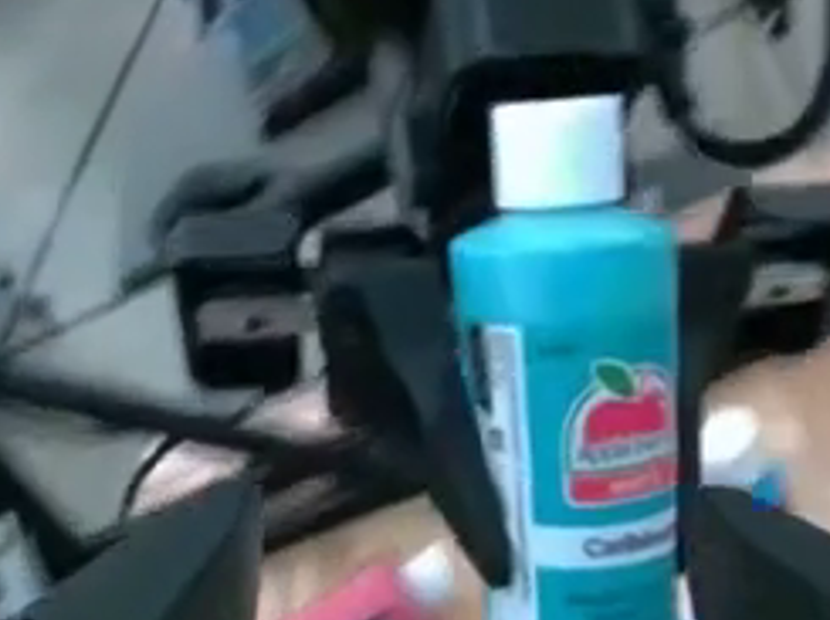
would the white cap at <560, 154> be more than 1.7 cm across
Yes.

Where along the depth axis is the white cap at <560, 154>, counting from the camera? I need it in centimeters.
23.5 cm.

